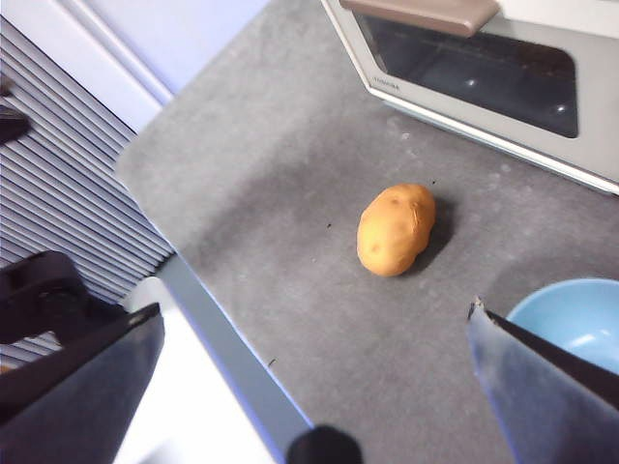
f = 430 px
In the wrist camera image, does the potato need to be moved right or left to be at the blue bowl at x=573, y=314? Right.
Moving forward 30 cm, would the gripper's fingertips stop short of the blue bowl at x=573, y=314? No.
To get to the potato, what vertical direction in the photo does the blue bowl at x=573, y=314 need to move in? Up.
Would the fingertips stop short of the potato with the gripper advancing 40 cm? No.
